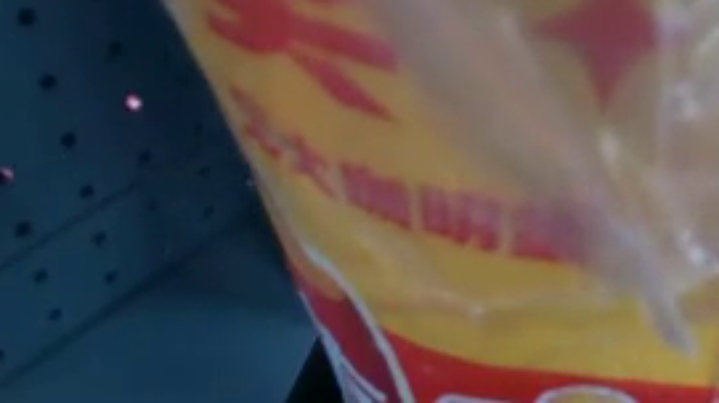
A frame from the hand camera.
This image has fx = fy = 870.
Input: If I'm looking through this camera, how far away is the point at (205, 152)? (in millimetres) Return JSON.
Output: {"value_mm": 393}
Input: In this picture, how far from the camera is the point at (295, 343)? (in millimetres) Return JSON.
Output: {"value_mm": 393}
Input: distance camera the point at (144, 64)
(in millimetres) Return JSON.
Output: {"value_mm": 347}
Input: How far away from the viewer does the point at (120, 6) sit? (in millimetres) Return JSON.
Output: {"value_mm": 329}
